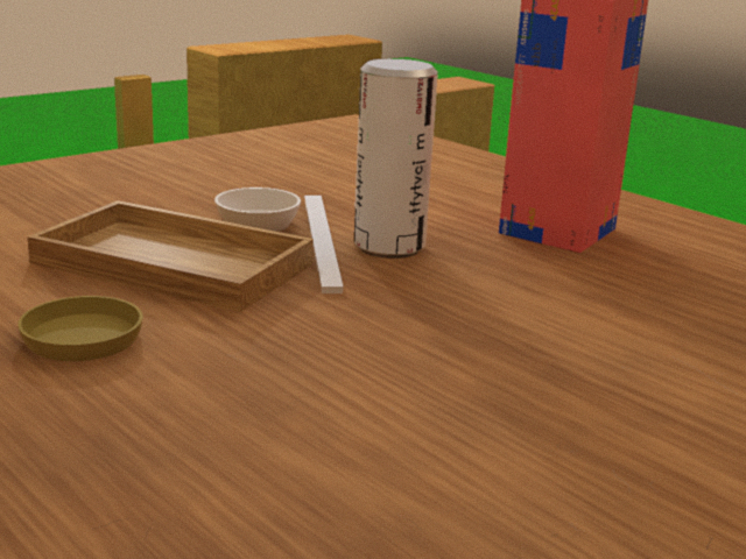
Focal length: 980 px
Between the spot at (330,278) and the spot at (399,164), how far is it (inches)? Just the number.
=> 3.7
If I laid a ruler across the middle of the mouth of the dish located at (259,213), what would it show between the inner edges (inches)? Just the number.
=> 2.4
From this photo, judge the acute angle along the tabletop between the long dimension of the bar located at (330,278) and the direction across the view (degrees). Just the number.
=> 83
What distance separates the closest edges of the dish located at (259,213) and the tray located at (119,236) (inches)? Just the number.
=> 1.0
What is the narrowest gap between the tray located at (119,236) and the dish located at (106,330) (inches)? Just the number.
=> 1.6
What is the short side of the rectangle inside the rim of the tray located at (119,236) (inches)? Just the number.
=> 3.4
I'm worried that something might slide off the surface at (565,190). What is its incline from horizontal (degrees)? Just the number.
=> 90
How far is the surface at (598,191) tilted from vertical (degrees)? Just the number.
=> 0
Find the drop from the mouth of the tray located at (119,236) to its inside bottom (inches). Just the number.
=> 0.6
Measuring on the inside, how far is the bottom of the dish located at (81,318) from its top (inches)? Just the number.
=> 0.4
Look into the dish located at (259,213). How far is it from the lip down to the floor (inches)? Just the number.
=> 0.6
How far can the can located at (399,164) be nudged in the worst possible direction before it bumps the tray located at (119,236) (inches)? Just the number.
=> 1.6
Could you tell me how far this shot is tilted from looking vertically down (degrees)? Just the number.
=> 68
